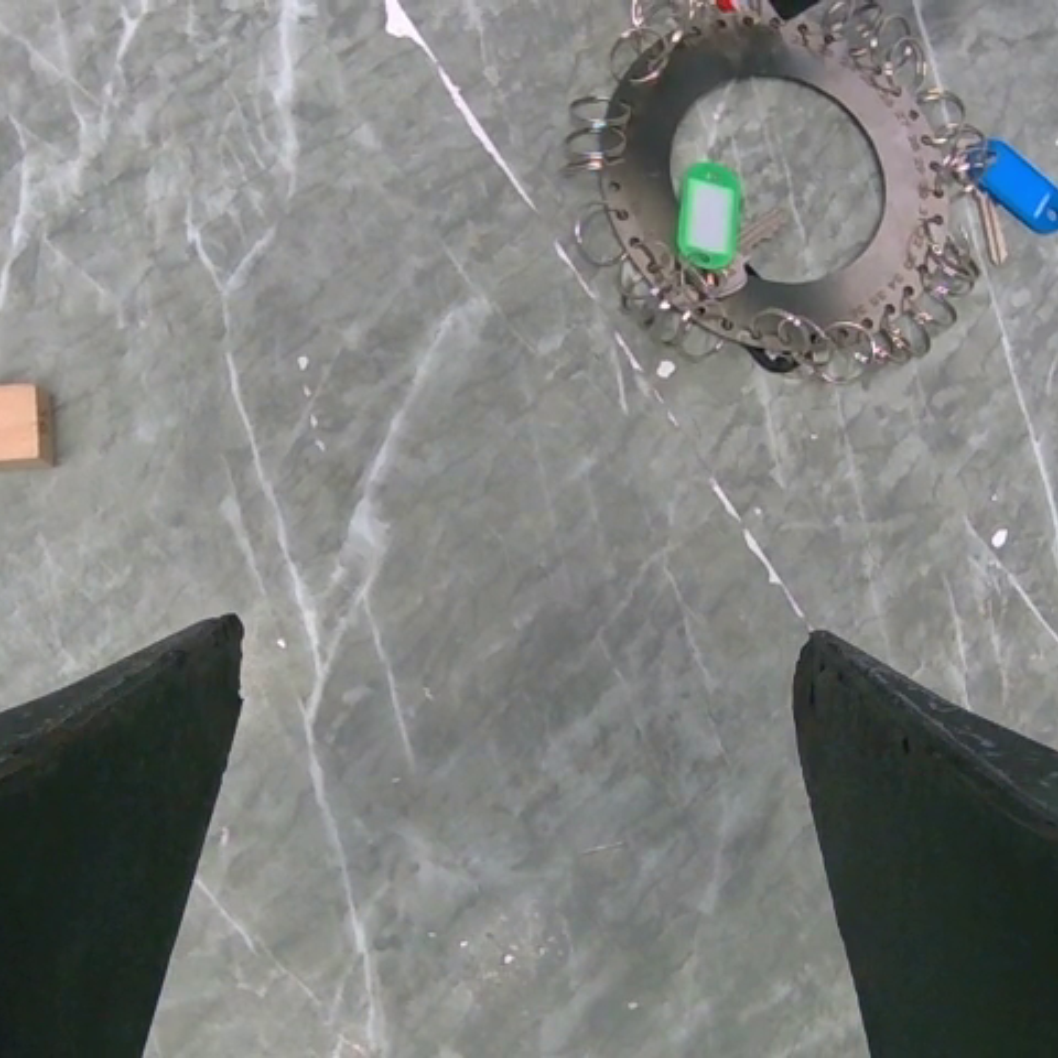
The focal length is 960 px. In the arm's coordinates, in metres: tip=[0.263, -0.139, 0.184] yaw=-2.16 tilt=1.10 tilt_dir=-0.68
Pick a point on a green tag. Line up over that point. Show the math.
Green tag: pixel (715, 192)
Spot straight below the gripper: (450, 689)
Error right in the image ≈ 0.091 m
Error up in the image ≈ 0.184 m
Image right, in the arm's axes = (cos(yaw), sin(yaw)) = (cos(-2.16), sin(-2.16)) = (-0.556, -0.831)
Image up, in the arm's axes = (-sin(yaw), cos(yaw)) = (0.831, -0.556)
Move = error right × image right + error up × image up = 0.091 × (-0.556, -0.831) + 0.184 × (0.831, -0.556) = (0.102, -0.178) m
Target = tip + move = (0.263, -0.139) + (0.102, -0.178) = (0.365, -0.317) m
Length of the move = √(0.102² + (-0.178)²) = 0.205 m
Already lined up (within 0.02 m)? 0.205 ≥ 0.02, so no
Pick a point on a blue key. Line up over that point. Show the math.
Blue key: pixel (1012, 181)
Spot straight below the gripper: (450, 689)
Error right in the image ≈ 0.216 m
Error up in the image ≈ 0.204 m
Image right, in the arm's axes = (cos(yaw), sin(yaw)) = (cos(-2.16), sin(-2.16)) = (-0.556, -0.831)
Image up, in the arm's axes = (-sin(yaw), cos(yaw)) = (0.831, -0.556)
Move = error right × image right + error up × image up = 0.216 × (-0.556, -0.831) + 0.204 × (0.831, -0.556) = (0.049, -0.293) m
Target = tip + move = (0.263, -0.139) + (0.049, -0.293) = (0.312, -0.432) m
Length of the move = √(0.049² + (-0.293)²) = 0.297 m
Already lined up (within 0.02 m)? 0.297 ≥ 0.02, so no
